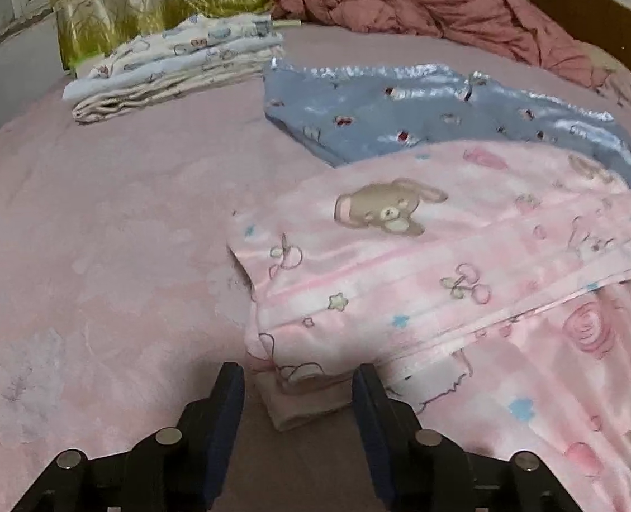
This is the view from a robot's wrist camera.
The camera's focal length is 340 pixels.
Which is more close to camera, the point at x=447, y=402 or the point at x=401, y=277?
the point at x=447, y=402
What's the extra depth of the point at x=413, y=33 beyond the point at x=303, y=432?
69.9 centimeters
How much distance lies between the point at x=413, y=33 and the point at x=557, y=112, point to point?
60.8 centimeters
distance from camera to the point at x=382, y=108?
33.3 centimeters
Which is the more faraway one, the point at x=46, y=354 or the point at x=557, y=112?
the point at x=557, y=112
